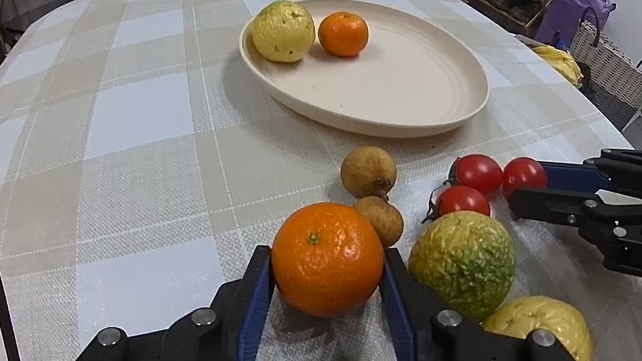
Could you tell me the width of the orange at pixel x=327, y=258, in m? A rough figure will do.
0.04
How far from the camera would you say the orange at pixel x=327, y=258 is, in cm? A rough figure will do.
10
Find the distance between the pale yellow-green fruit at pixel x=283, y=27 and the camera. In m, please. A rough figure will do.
0.24
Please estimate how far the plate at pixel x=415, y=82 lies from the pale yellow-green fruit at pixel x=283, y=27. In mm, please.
129
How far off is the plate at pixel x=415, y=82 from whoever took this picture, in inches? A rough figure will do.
11
